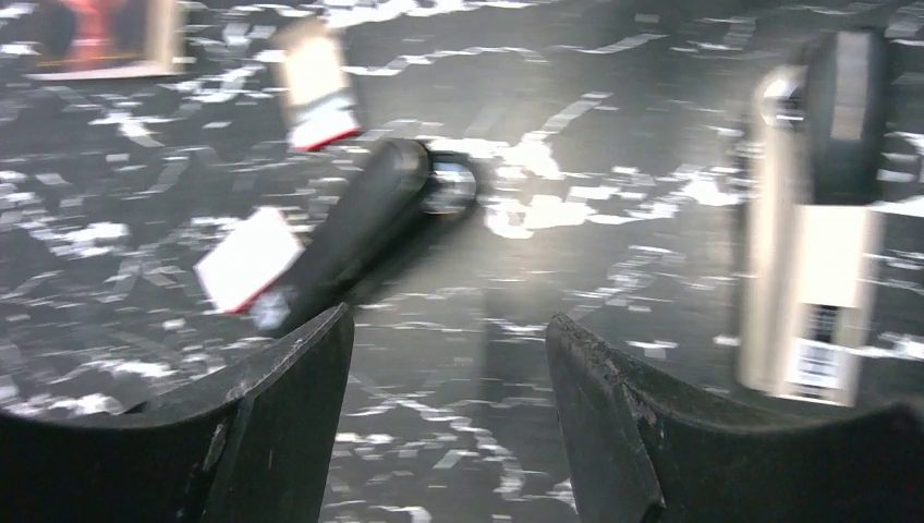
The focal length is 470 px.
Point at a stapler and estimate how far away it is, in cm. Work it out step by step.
Position in the image: (813, 228)
Opposite edges: (804, 399), (822, 37)
Size in the image = sqrt((822 - 804)**2 + (399 - 37)**2) = 362 px
True size ~ 14.0 cm
Depth = focal length * true size / size in the image = 470 * 14.0 / 362 = 18.2 cm
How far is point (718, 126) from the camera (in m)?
0.23
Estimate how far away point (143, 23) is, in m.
0.32
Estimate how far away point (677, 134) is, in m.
0.24
